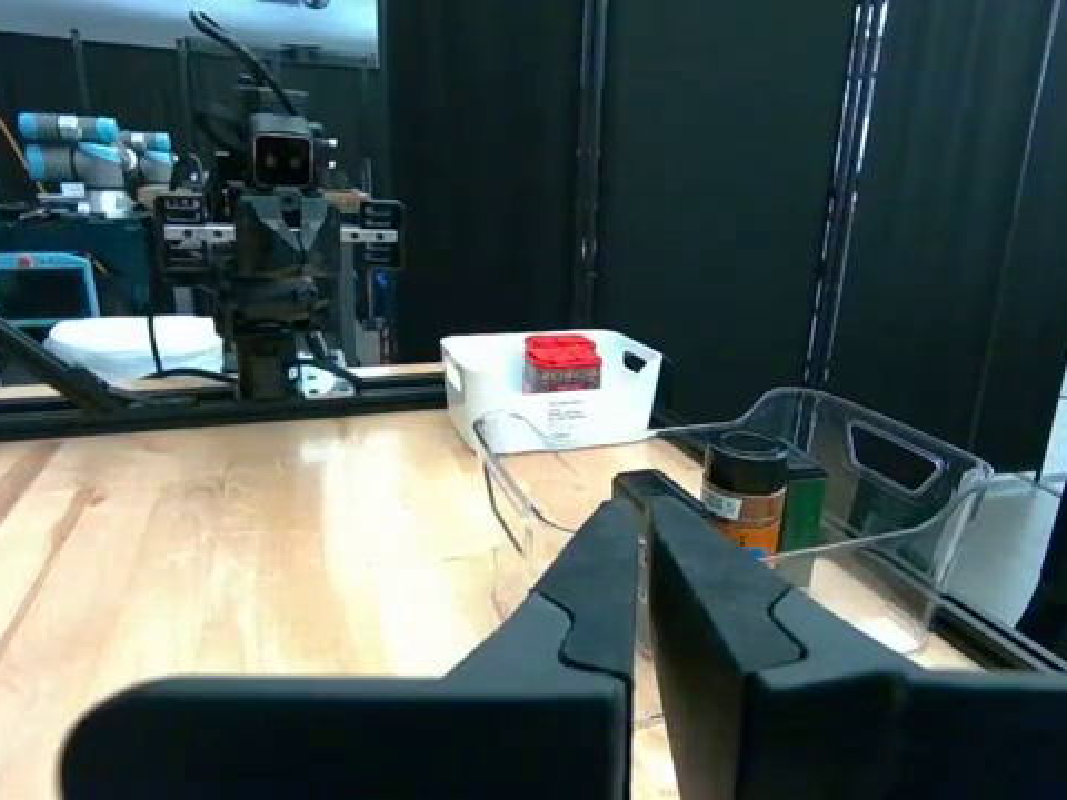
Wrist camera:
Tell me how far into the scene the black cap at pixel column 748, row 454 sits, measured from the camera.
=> 14.9 inches.
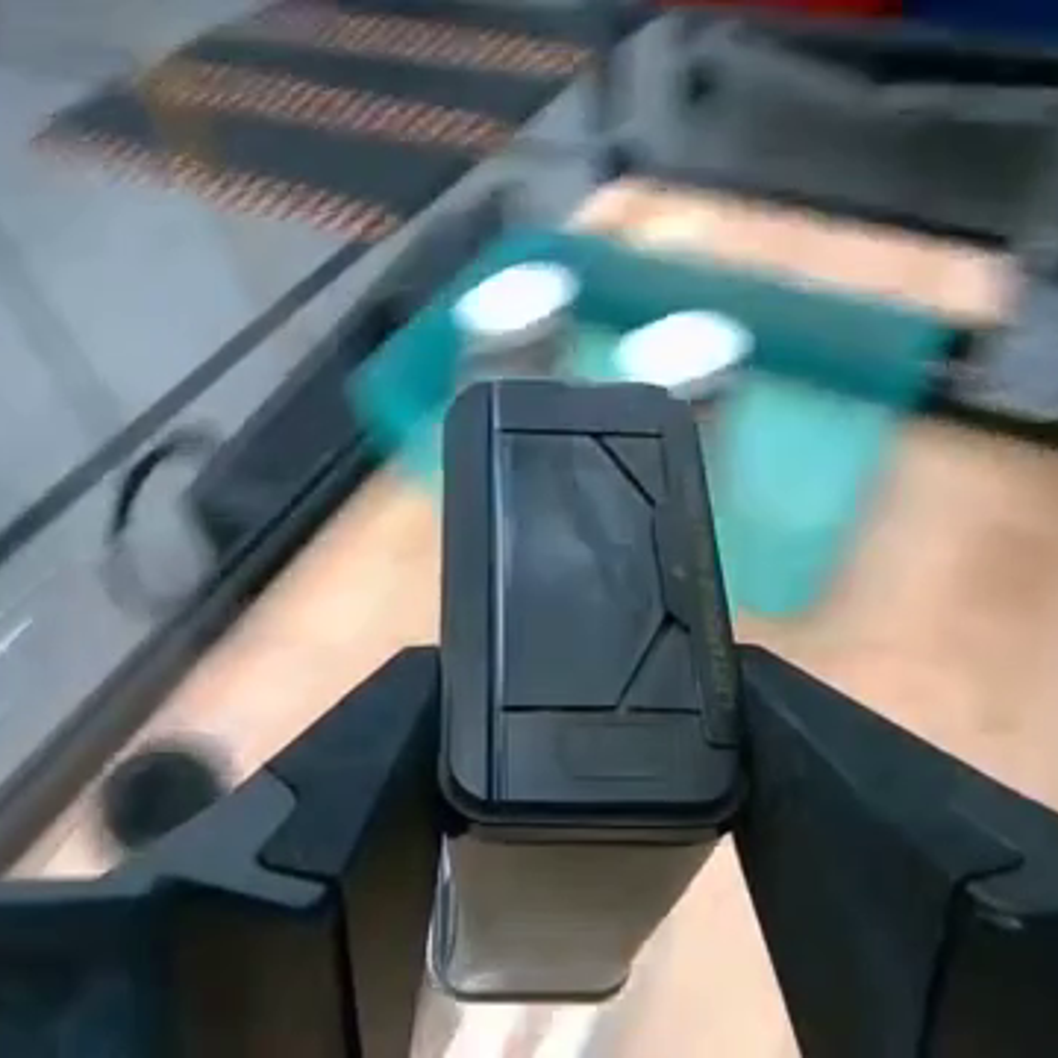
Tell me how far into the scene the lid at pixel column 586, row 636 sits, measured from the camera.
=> 3.8 inches.
